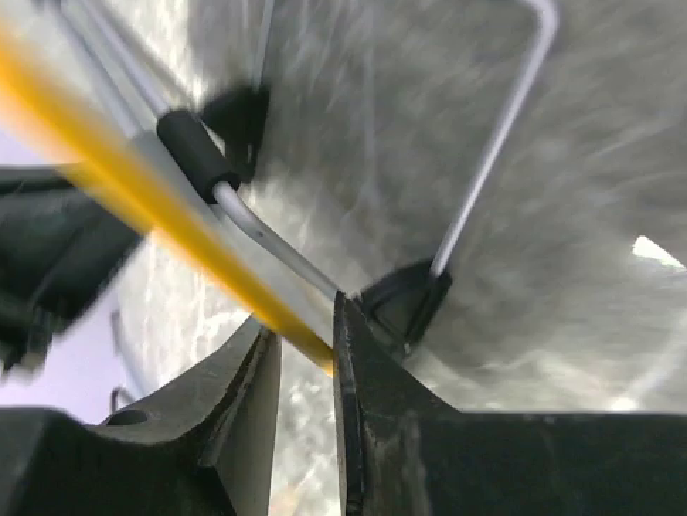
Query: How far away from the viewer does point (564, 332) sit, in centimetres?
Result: 17.8 cm
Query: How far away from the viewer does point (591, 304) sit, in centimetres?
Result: 16.7 cm
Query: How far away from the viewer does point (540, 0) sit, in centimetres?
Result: 15.5 cm
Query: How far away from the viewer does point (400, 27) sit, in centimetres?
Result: 20.3 cm
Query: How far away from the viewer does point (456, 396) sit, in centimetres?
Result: 23.0 cm
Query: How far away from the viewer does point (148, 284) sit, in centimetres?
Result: 64.6 cm
